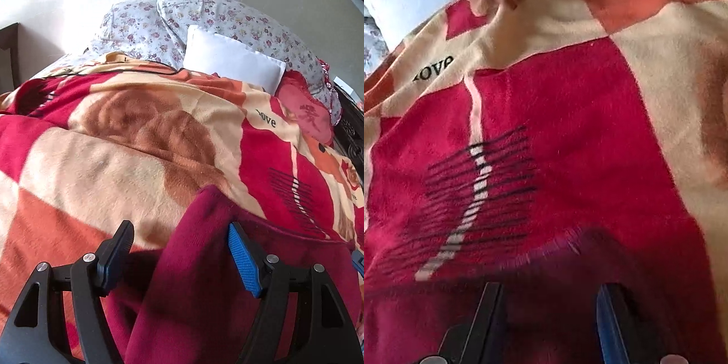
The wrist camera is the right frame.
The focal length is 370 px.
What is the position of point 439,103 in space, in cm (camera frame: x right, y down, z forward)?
(-10.0, -7.5, 33.5)

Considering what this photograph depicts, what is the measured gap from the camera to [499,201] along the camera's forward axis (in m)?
0.249

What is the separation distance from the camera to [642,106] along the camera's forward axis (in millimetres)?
219

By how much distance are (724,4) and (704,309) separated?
0.779ft

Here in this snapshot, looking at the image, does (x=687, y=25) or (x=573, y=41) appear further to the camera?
(x=573, y=41)

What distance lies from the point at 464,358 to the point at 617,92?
0.651 ft

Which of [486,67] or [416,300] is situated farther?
[486,67]

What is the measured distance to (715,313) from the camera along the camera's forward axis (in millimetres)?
114

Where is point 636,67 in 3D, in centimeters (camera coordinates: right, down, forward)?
(6.1, -7.8, 23.8)

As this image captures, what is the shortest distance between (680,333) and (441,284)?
0.095 meters

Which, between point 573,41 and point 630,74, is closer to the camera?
point 630,74

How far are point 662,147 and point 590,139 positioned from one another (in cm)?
4.9

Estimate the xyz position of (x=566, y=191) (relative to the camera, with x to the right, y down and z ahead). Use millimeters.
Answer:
(12, 6, 226)

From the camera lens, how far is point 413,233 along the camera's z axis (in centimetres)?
25.6

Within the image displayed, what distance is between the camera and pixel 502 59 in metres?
0.320

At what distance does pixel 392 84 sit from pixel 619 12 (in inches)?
10.26

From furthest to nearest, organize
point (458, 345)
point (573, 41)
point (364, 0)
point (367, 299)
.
point (364, 0), point (573, 41), point (367, 299), point (458, 345)

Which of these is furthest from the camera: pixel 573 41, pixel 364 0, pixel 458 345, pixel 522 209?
pixel 364 0

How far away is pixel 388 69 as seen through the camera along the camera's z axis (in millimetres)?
404

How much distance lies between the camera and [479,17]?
373mm

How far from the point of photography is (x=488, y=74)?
1.017 ft

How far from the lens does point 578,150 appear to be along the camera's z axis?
235 mm

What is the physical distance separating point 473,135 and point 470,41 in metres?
0.130
